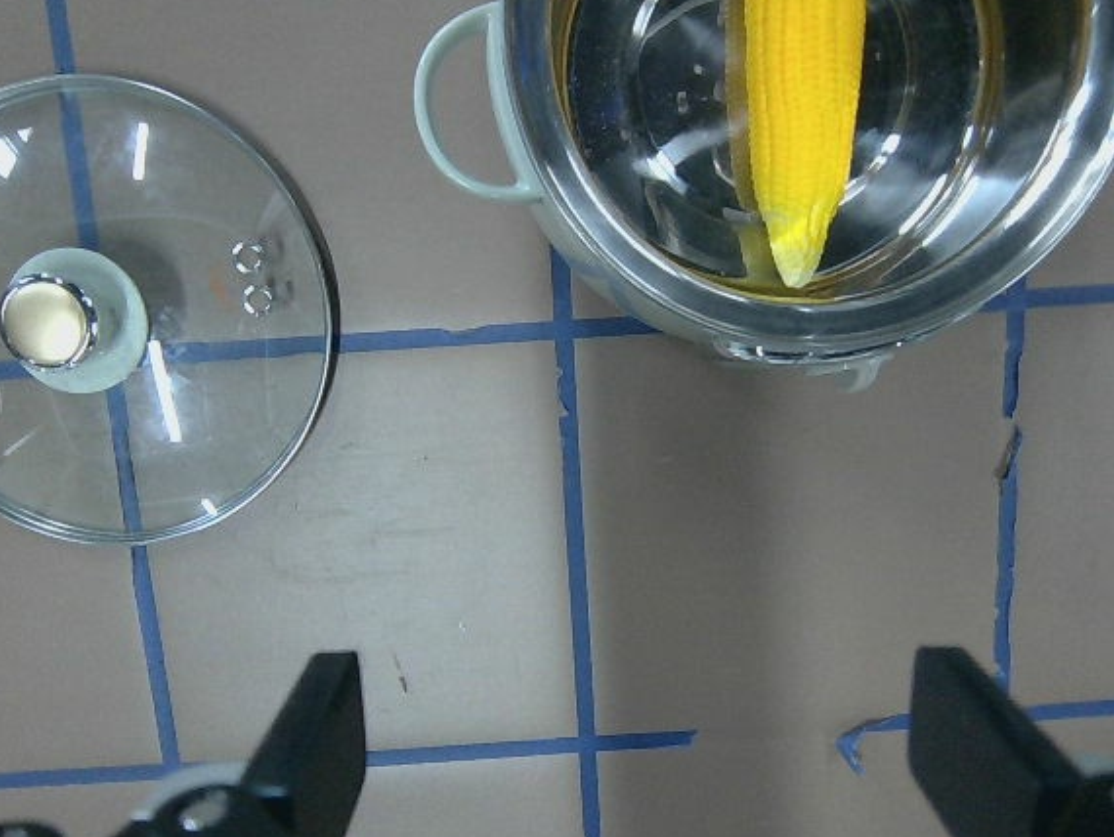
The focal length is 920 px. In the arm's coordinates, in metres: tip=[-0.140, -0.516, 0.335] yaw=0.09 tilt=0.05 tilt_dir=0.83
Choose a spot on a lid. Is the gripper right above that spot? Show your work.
Lid: pixel (133, 290)
Going straight down, the gripper lands at: (581, 417)
Offset right in the image ≈ -0.216 m
Offset up in the image ≈ 0.072 m
Image right, in the arm's axes = (cos(yaw), sin(yaw)) = (cos(0.09), sin(0.09)) = (0.996, 0.090)
Image up, in the arm's axes = (-sin(yaw), cos(yaw)) = (-0.090, 0.996)
Move = offset right × image right + offset up × image up = -0.216 × (0.996, 0.090) + 0.072 × (-0.090, 0.996) = (-0.222, 0.052) m
New position = tip + move = (-0.140, -0.516) + (-0.222, 0.052) = (-0.362, -0.464) m
Length of the move = √((-0.222)² + 0.052²) = 0.228 m
Lined up (within 0.02 m)? 0.228 ≥ 0.02, so no
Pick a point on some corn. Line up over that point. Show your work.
Corn: pixel (802, 36)
Going straight down, the gripper lands at: (581, 417)
Offset right in the image ≈ 0.089 m
Offset up in the image ≈ 0.166 m
Image right, in the arm's axes = (cos(yaw), sin(yaw)) = (cos(0.09), sin(0.09)) = (0.996, 0.090)
Image up, in the arm's axes = (-sin(yaw), cos(yaw)) = (-0.090, 0.996)
Move = offset right × image right + offset up × image up = 0.089 × (0.996, 0.090) + 0.166 × (-0.090, 0.996) = (0.074, 0.173) m
New position = tip + move = (-0.140, -0.516) + (0.074, 0.173) = (-0.066, -0.343) m
Length of the move = √(0.074² + 0.173²) = 0.188 m
Already lined up (within 0.02 m)? 0.188 ≥ 0.02, so no
